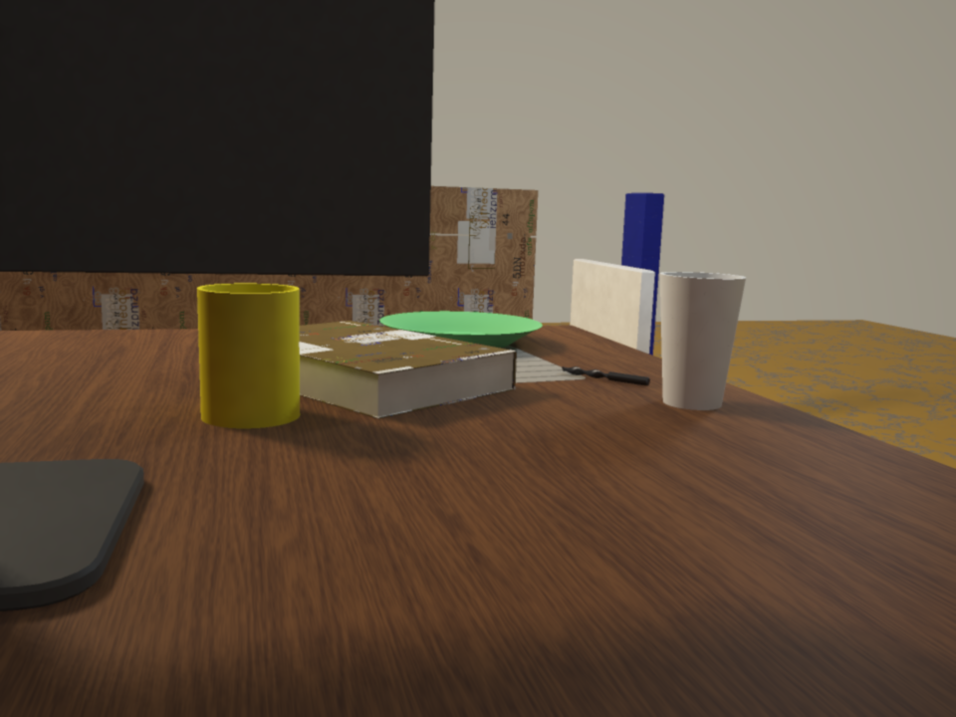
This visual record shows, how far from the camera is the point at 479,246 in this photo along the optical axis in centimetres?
131.8

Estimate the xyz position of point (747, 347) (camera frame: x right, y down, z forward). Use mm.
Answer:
(1610, -68, 4897)

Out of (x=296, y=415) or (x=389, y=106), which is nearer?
(x=389, y=106)

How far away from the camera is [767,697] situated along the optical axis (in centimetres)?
28.0

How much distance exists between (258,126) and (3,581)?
0.223 meters

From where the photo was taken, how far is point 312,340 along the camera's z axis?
75.9 cm

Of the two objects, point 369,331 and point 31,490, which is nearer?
point 31,490

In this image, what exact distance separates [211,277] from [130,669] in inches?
39.14

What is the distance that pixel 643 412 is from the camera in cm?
67.3

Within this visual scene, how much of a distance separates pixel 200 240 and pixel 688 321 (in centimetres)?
41.7

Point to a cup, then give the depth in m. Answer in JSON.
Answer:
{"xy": [697, 336], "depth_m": 0.672}

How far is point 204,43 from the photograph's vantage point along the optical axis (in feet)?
1.222

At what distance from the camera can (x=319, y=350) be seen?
0.709 meters

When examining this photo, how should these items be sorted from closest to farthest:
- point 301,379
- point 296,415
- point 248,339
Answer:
point 248,339
point 296,415
point 301,379

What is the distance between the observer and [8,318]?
1.147 meters

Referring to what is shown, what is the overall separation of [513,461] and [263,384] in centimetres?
19.1

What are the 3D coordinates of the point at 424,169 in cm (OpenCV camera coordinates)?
(-2.6, -9.4, 40.7)

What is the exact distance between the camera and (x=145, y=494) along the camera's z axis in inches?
17.80
